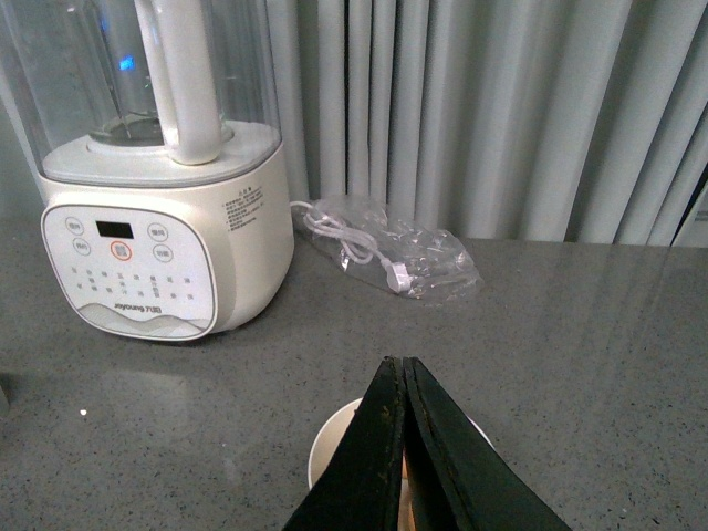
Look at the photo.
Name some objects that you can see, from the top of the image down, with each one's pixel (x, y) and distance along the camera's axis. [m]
1. gray curtain: [531, 120], 0.570 m
2. white blender: [155, 153], 0.367 m
3. gray curtain: [19, 195], 0.674 m
4. white power cord: [360, 246], 0.552 m
5. clear plastic bag: [437, 267], 0.502 m

